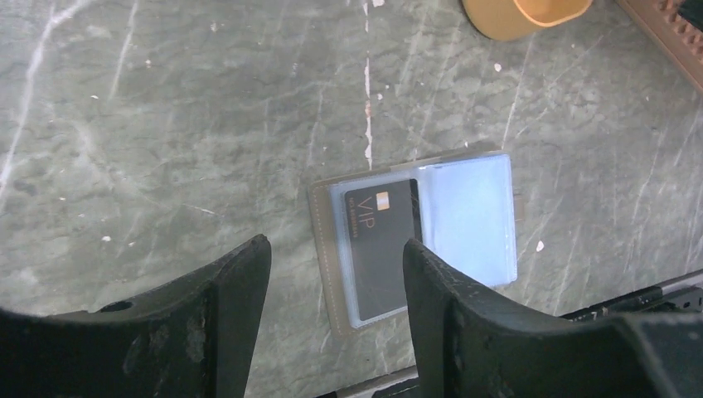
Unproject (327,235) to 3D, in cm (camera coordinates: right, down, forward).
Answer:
(-1.5, 2.1, 22.4)

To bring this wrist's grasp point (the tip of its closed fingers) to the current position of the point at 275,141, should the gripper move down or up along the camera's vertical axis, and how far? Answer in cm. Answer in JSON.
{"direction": "up", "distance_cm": 5.2}

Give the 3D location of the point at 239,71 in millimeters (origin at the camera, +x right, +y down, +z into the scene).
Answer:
(-61, -71, 197)

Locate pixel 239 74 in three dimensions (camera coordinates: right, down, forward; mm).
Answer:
(-61, -70, 197)

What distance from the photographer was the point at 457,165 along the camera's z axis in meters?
0.25

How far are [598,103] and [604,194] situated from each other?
0.09 metres

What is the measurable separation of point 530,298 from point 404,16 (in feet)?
0.84

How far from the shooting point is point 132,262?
181 millimetres

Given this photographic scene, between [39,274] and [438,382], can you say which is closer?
[438,382]

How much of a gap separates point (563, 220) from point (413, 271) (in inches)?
10.67

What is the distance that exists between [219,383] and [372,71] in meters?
0.20

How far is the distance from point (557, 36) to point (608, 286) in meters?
0.26

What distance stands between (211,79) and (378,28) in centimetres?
11.2

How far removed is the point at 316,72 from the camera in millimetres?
216

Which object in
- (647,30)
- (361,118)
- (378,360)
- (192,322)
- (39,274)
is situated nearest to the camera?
(192,322)

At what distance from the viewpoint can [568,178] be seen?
329 mm

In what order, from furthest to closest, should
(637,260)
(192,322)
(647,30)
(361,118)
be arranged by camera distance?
(637,260)
(647,30)
(361,118)
(192,322)

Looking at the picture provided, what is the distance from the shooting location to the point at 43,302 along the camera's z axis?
16.6cm

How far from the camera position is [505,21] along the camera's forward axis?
244 mm

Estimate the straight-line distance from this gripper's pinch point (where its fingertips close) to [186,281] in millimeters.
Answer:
66

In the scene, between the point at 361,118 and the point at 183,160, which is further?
the point at 361,118

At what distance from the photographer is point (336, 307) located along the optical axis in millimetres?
231

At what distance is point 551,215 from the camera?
32.3 cm

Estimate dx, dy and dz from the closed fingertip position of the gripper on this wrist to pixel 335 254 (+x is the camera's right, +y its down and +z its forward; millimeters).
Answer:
(-3, 16, 75)

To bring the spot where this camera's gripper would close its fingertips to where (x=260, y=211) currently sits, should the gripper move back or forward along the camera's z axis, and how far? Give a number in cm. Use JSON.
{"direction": "forward", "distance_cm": 5.8}

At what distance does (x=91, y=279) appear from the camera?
17.4cm
